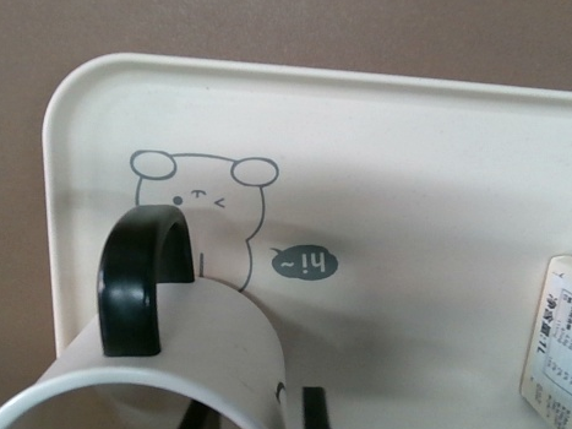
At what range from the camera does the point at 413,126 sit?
19.4 centimetres

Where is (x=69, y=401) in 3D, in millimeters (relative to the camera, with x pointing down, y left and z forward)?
(72, 84, 180)

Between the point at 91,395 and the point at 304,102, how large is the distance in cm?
15.7

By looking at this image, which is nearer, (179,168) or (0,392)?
(179,168)

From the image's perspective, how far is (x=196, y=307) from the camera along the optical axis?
6.68 inches

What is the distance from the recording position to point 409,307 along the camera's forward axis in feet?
0.695

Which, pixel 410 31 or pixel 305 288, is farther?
pixel 305 288

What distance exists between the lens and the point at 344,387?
22.0 cm

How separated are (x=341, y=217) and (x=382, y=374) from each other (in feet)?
0.259

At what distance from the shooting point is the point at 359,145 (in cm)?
19.5

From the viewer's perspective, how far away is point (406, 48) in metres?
0.188

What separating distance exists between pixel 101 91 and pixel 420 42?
4.97 inches

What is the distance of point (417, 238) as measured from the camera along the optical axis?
0.205m

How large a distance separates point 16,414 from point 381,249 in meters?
0.145

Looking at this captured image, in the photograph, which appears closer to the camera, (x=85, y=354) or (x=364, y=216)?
(x=85, y=354)

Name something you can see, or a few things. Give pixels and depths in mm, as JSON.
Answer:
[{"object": "white cup", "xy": [181, 352], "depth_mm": 135}, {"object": "black loop handle", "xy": [142, 278], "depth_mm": 129}, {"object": "cream tray", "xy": [409, 182], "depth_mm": 199}, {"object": "bear drawing", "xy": [201, 186], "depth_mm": 197}]

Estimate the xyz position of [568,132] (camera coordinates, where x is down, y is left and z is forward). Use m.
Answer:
(-0.034, -0.117, 0.195)

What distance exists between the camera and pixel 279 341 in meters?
0.213
